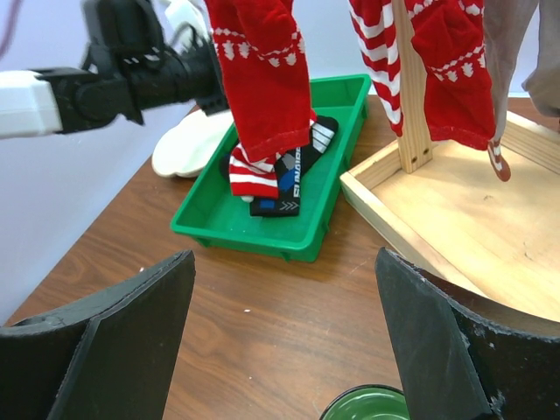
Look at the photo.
From the lens, the green mug seen at <367, 404> is about 30.3 centimetres away.
The estimated depth of the surface at <220, 347> from the camera is 45.2 centimetres.
The camera sees the surface at <390, 169> at a depth of 51.0 centimetres.
Relative to the camera, the surface at <136, 278> sits at a depth of 10.6 centimetres.
